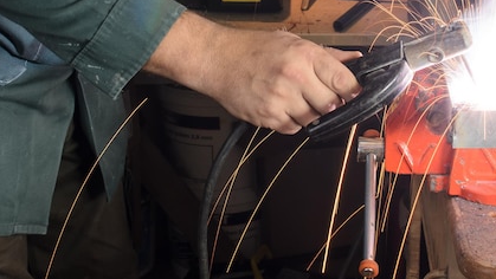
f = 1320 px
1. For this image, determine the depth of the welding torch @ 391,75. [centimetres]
118.7 centimeters
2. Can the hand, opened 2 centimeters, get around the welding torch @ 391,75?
No
